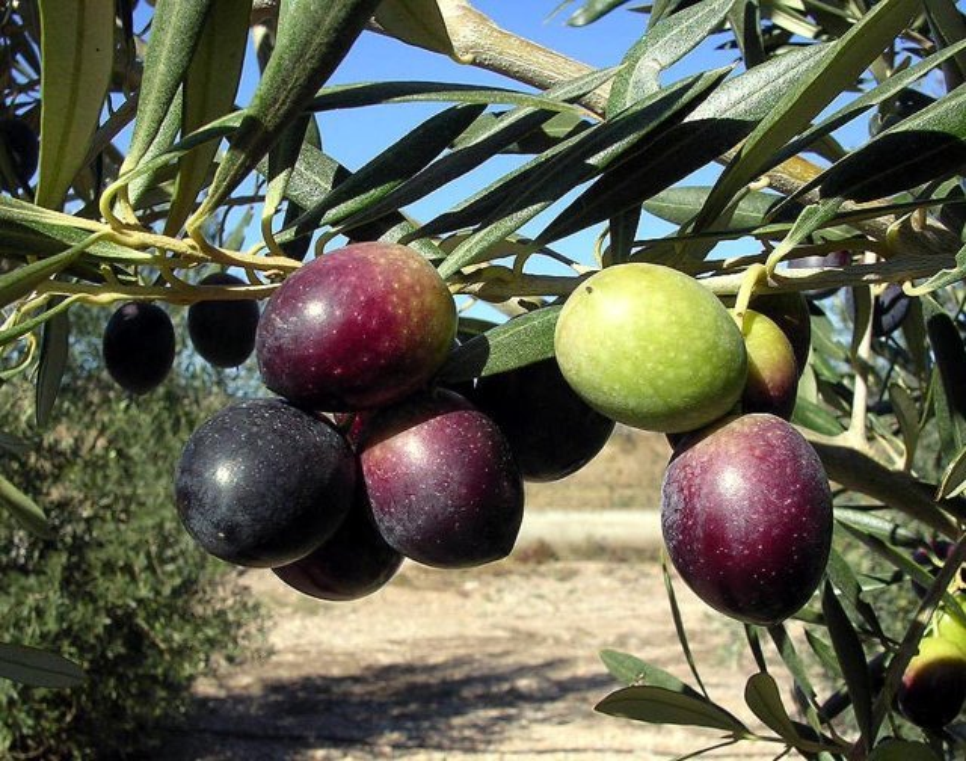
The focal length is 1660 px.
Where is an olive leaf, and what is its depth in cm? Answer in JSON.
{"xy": [850, 659], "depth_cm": 30.1}
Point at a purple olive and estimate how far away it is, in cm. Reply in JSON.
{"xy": [749, 518], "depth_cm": 19.5}
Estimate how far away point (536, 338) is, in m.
0.209
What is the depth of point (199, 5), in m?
0.204
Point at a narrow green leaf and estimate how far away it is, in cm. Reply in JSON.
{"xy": [577, 163], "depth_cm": 21.5}
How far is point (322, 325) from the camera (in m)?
0.196
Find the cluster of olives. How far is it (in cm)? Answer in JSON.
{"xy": [375, 437], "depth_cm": 20.5}
